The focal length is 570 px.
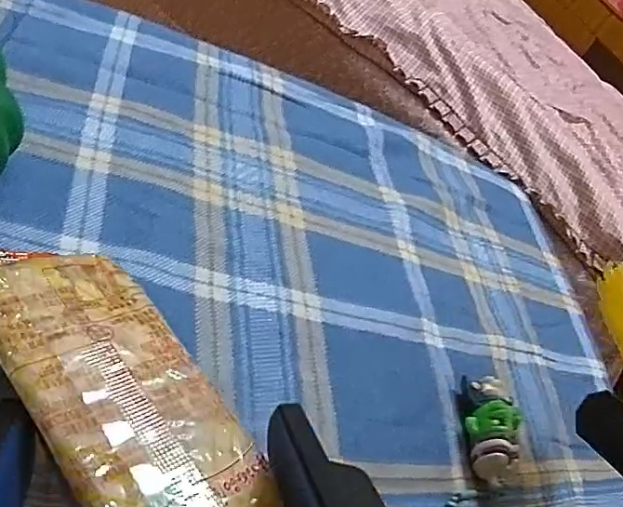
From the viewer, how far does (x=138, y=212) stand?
195mm

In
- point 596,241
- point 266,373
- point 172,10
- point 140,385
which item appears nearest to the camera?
point 140,385

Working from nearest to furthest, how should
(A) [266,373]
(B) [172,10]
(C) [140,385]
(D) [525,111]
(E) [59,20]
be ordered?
(C) [140,385] → (A) [266,373] → (E) [59,20] → (D) [525,111] → (B) [172,10]

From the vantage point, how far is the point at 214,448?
10.6 centimetres

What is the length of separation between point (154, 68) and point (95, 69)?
33mm

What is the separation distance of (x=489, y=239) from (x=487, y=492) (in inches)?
6.62

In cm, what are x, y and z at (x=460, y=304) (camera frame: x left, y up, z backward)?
(-7.4, -2.4, -27.5)

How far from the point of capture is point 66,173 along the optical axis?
0.188 m

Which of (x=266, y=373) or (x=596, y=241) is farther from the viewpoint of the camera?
(x=596, y=241)

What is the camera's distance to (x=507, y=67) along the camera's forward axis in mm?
1002

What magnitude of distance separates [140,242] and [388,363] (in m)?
0.105

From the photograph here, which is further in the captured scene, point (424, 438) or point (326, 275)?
point (326, 275)

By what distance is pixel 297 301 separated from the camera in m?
0.212

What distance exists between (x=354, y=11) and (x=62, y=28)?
24.97 inches

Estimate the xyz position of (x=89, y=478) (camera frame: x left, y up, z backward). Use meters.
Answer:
(0.037, -0.040, -0.089)

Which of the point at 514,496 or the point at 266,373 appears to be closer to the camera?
the point at 266,373

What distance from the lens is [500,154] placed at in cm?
73.5

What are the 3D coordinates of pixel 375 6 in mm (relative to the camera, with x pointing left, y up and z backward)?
(-113, 368, -809)

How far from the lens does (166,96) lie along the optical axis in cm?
25.0

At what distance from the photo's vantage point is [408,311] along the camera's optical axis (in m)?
0.247

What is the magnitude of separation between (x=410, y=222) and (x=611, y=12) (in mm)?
2936

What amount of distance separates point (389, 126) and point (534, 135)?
0.490m

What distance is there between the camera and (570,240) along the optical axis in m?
0.705
